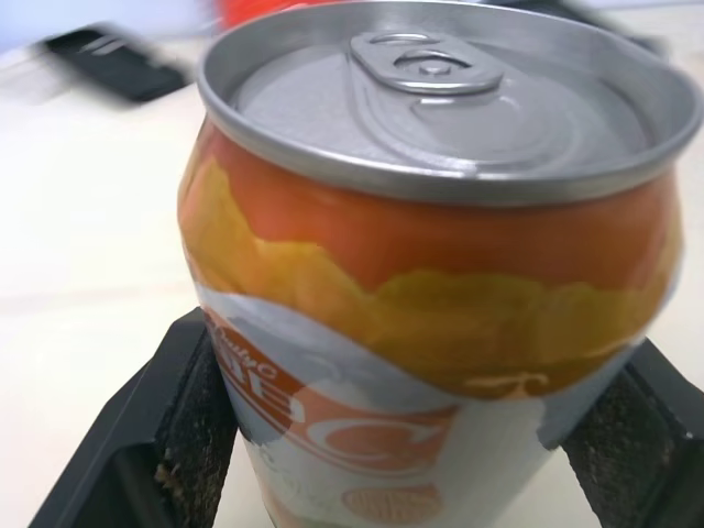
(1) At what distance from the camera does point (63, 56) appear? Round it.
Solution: 37 centimeters.
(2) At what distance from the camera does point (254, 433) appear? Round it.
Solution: 7 centimeters.
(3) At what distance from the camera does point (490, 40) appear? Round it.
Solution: 8 centimeters.
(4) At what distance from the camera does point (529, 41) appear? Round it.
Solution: 8 centimeters.
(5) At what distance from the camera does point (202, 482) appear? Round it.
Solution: 7 centimeters.
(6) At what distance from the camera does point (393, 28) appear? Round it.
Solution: 8 centimeters.
